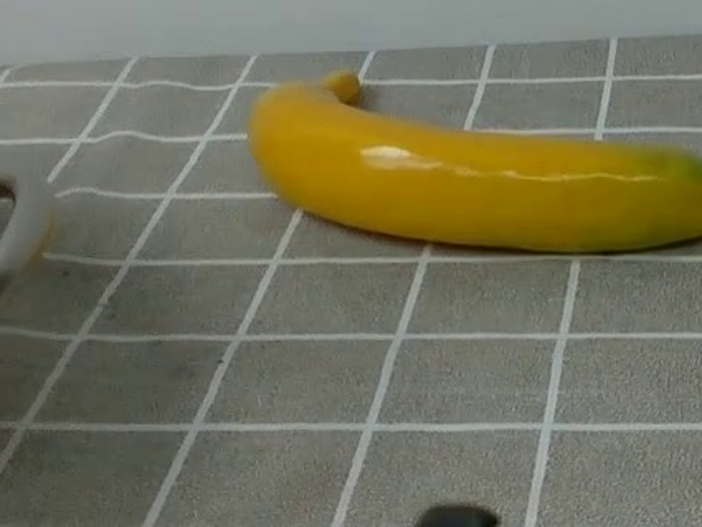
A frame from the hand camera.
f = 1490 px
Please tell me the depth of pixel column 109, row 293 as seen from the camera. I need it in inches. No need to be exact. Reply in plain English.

The depth of pixel column 109, row 293 is 19 in.

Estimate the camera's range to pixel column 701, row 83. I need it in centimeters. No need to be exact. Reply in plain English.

The depth of pixel column 701, row 83 is 53 cm.

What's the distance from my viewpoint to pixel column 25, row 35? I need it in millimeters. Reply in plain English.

The camera is separated from pixel column 25, row 35 by 627 mm.

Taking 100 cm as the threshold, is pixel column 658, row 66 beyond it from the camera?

no

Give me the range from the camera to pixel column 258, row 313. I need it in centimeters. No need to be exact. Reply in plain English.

The camera is separated from pixel column 258, row 313 by 46 cm.

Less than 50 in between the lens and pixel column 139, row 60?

yes

